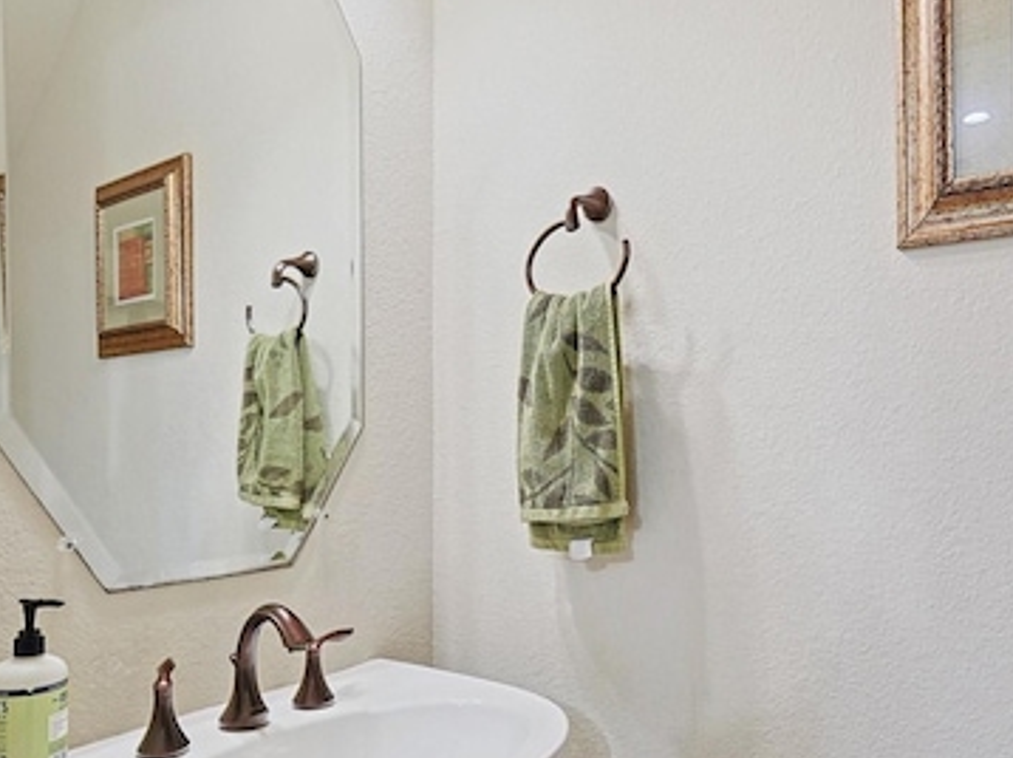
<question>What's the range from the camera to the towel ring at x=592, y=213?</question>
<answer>1.5 meters</answer>
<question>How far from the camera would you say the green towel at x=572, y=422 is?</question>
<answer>1.4 meters</answer>
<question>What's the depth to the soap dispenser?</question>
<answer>1.1 meters</answer>
